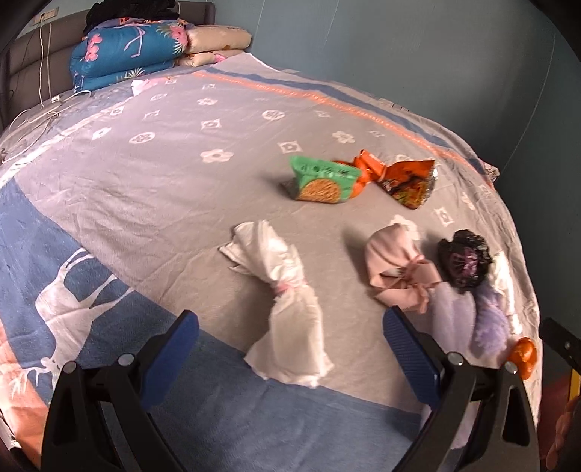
Looking at pixel [352, 71] and pixel [248, 361], the camera sits closer to pixel [248, 361].
The distance between the lens and pixel [258, 358] is 13.1 centimetres.
Seen from the camera, of pixel [384, 71] and pixel [331, 266] the further one is pixel [384, 71].
Comparing pixel [252, 76] with pixel [128, 260], the object at greater depth is pixel [252, 76].
Pixel [252, 76] lies at a distance from pixel [128, 260] of about 74.6 centimetres.
